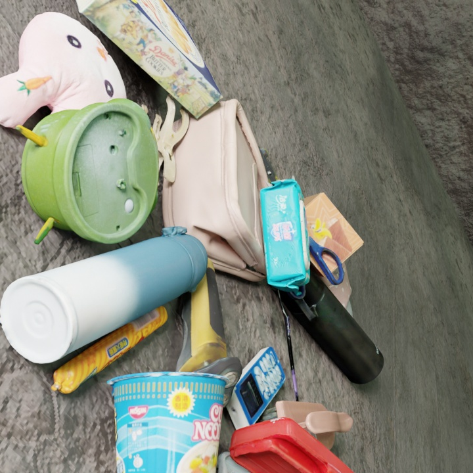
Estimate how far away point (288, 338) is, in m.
0.783
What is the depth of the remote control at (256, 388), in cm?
68.9
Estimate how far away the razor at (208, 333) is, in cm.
61.4
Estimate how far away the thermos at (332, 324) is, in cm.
88.4
